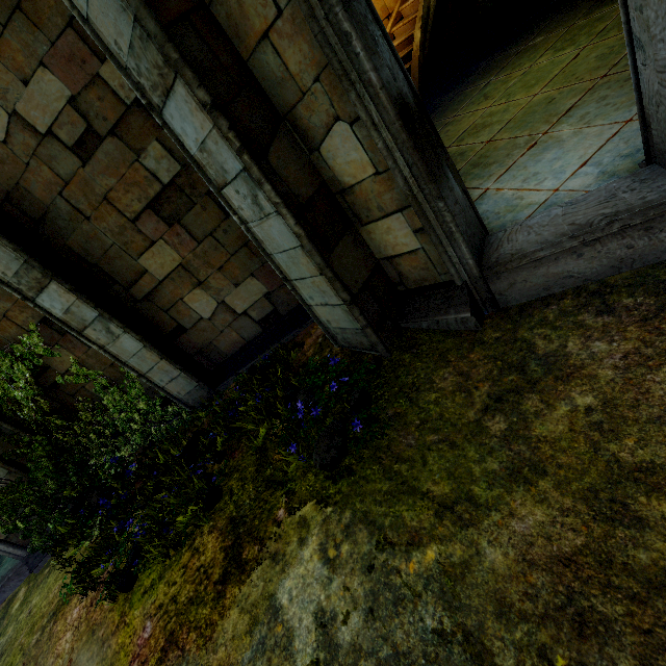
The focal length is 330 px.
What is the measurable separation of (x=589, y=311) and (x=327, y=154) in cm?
282

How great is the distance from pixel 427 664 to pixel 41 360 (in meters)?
7.42

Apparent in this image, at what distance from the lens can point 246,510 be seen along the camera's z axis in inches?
147

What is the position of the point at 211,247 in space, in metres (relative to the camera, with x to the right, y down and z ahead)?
(-1.91, -1.35, 5.24)

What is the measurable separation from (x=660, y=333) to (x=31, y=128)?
7203 mm

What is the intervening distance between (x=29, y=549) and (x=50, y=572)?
60 centimetres

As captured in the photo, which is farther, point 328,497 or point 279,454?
point 279,454

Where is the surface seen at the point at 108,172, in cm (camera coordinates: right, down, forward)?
(-313, -225, 465)

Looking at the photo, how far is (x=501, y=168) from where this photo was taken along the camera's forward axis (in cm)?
500

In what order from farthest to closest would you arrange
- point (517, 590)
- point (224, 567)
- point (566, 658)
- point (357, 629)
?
1. point (224, 567)
2. point (357, 629)
3. point (517, 590)
4. point (566, 658)

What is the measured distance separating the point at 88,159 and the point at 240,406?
4.00 m

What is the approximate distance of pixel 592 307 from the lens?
303 cm

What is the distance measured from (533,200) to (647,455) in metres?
3.13

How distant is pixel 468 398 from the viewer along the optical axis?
3.10 meters

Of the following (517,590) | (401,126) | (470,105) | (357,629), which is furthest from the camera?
(470,105)

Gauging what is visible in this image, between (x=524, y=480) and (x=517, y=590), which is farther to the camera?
(x=524, y=480)

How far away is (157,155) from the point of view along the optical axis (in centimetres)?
456

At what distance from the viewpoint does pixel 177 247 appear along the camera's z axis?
5.23 m

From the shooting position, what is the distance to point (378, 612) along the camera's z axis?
90.6 inches

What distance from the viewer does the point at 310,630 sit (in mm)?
2488

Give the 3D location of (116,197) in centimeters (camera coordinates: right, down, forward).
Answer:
(-314, -197, 482)

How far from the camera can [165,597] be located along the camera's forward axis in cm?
369

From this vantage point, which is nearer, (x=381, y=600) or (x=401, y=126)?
(x=381, y=600)
